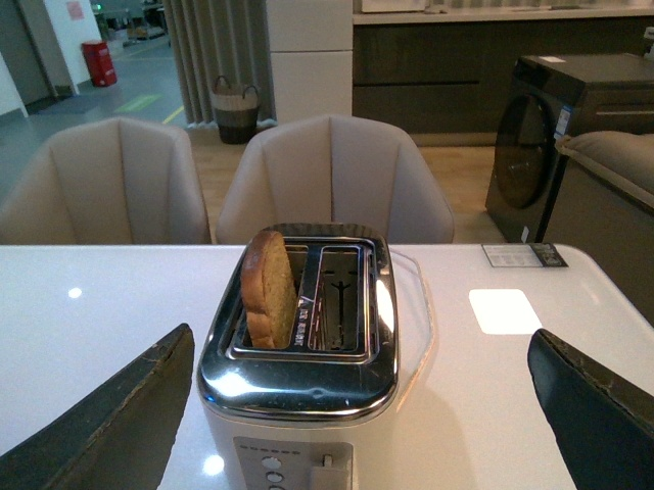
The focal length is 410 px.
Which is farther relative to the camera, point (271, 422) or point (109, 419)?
point (271, 422)

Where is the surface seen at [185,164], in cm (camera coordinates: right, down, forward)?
(-31.5, -18.9, 90.2)

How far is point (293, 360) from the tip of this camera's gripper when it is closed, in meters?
0.210

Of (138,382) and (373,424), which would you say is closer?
(138,382)

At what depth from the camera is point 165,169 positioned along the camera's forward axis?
3.030 feet

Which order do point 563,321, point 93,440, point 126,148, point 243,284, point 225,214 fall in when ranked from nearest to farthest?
point 93,440 → point 243,284 → point 563,321 → point 225,214 → point 126,148

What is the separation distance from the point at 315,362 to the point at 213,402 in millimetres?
75

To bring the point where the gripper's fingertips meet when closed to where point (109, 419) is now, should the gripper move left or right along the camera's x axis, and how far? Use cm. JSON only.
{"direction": "left", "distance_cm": 4.4}

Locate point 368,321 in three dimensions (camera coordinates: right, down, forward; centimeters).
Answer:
(3.4, 5.8, 33.3)

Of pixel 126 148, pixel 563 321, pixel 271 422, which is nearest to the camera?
pixel 271 422

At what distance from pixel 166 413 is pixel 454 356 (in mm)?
515

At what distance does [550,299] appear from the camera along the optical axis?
25.33 inches

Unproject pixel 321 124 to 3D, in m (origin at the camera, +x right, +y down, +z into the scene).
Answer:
(-0.013, -0.285, 0.921)

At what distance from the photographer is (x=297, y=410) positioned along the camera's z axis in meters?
0.267

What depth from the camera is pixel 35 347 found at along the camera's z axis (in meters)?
0.573

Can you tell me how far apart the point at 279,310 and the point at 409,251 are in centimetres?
45.3

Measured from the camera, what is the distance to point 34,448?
0.203 feet

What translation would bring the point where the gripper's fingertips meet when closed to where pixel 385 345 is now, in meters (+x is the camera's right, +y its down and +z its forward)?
(0.037, 0.051, 0.210)

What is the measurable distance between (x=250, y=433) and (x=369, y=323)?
12.1cm

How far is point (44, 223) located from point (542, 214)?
1.834 m

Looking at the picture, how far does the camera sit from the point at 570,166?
5.230ft

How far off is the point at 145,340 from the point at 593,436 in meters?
0.601

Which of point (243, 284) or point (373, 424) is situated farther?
point (243, 284)

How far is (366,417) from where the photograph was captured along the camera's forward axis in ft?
0.878

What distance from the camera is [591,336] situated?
57.8 centimetres

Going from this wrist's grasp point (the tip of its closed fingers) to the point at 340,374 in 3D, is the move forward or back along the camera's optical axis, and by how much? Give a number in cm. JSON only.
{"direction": "forward", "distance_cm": 18.5}

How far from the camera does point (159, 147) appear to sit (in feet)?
3.018
